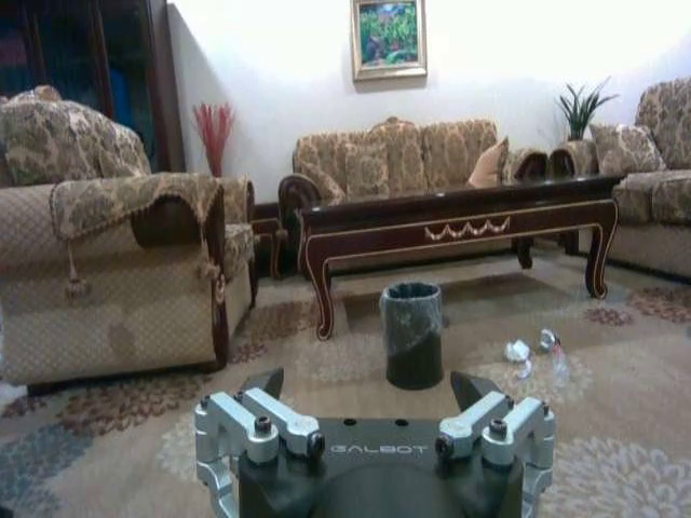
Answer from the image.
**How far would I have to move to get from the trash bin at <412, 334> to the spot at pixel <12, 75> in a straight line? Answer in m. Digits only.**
3.86

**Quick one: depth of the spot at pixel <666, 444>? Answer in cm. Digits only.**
91

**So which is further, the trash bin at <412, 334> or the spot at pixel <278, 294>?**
spot at pixel <278, 294>

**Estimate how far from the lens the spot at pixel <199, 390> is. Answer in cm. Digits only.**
142

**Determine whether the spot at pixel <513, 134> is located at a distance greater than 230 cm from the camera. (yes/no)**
Yes

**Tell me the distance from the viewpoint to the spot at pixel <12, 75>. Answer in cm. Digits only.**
300

